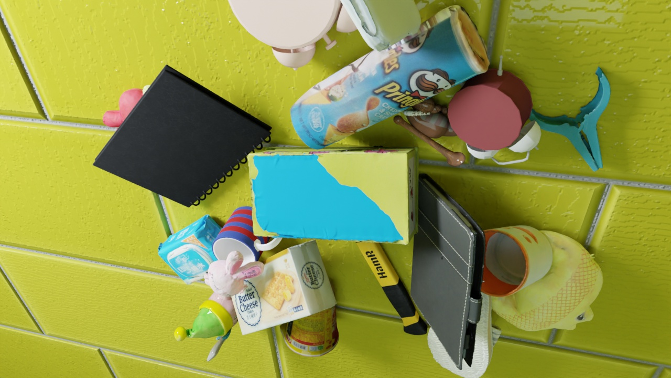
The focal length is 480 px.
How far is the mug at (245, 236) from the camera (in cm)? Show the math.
Opposite edges: (212, 249), (252, 210)
Real size ≈ 8.8 cm
Size in pixels = √((252 − 212)² + (249 − 210)²) = 56 px
Distance = focal length × real size ÷ size in pixels = 480 × 8.8 ÷ 56 = 75.4 cm
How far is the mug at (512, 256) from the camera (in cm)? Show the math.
Opposite edges: (484, 261), (552, 261)
Real size ≈ 8.9 cm
Size in pixels = 552 − 484 = 68 px
Distance = focal length × real size ÷ size in pixels = 480 × 8.9 ÷ 68 = 62.8 cm
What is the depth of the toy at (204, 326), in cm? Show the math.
Opposite edges: (214, 292), (181, 340)
Real size ≈ 10.8 cm
Size in pixels = √((214 − 181)² + (340 − 292)²) = 58 px
Distance = focal length × real size ÷ size in pixels = 480 × 10.8 ÷ 58 = 89.4 cm
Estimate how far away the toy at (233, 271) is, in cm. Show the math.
Opposite edges: (219, 295), (258, 261)
Real size ≈ 7.9 cm
Size in pixels = √((258 − 219)² + (295 − 261)²) = 52 px
Distance = focal length × real size ÷ size in pixels = 480 × 7.9 ÷ 52 = 72.9 cm
